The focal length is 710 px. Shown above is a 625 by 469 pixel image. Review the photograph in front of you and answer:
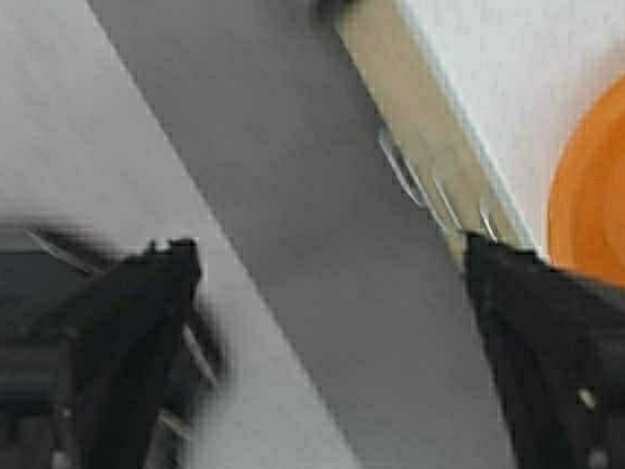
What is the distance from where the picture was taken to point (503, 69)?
0.348 m

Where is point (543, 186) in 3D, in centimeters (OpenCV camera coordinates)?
(12.0, -2.5, 36.3)

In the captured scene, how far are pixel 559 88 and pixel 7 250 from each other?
30.9 cm

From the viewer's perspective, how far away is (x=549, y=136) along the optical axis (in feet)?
1.170

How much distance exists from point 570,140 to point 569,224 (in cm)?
4.3

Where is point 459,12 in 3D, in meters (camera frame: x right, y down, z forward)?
(0.072, -0.109, 0.340)

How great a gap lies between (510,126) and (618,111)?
0.053 m

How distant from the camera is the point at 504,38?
1.129ft

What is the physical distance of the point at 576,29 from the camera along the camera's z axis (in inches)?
13.56

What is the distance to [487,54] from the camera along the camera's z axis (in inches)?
13.60

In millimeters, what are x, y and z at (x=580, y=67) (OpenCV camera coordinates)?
(136, -85, 349)

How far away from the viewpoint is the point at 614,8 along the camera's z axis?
1.125 feet

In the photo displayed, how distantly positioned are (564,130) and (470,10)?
78 mm

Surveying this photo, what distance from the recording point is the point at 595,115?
13.39 inches

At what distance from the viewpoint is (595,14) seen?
343 mm

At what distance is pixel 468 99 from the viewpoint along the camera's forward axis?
35.0 centimetres
